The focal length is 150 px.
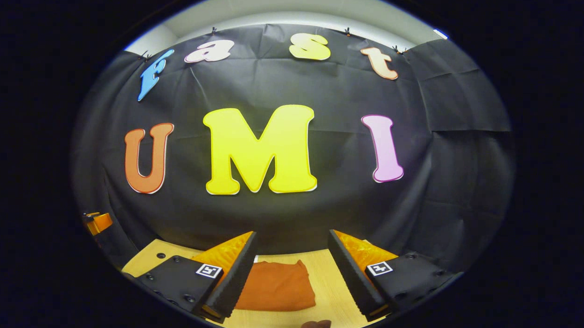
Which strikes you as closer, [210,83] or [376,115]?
[210,83]

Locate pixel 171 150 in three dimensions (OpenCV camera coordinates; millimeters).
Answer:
(-440, -61, 419)

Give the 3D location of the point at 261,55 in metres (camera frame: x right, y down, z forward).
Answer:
(-0.132, -0.536, 0.482)

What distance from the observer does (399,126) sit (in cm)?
54.3

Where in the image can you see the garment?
(274, 286)

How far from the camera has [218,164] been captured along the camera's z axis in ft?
1.46

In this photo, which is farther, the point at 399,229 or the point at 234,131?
the point at 399,229

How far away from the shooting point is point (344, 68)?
533mm

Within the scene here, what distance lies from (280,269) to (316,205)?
32.0cm

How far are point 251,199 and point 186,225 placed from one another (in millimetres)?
303

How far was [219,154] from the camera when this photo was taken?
445 millimetres

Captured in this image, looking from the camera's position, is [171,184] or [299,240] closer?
[171,184]

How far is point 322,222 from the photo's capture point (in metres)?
0.51

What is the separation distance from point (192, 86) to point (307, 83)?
0.46 m

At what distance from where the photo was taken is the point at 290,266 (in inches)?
18.35

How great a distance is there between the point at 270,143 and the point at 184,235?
21.64 inches

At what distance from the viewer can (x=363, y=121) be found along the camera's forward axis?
0.52 meters

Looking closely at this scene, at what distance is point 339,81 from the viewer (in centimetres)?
52.3
